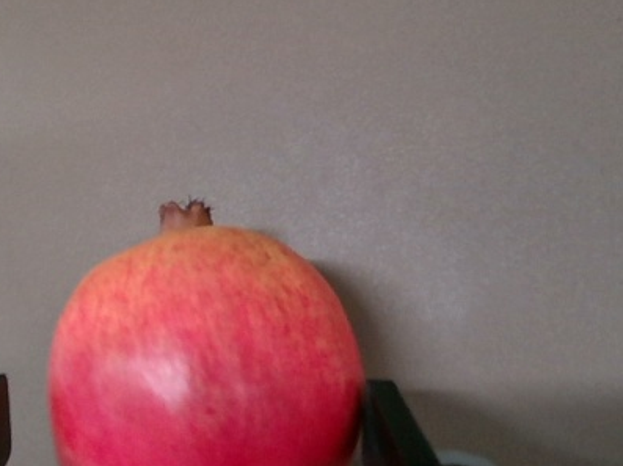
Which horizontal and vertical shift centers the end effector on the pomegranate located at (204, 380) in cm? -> Right: 0.5 centimetres and up: 2.2 centimetres
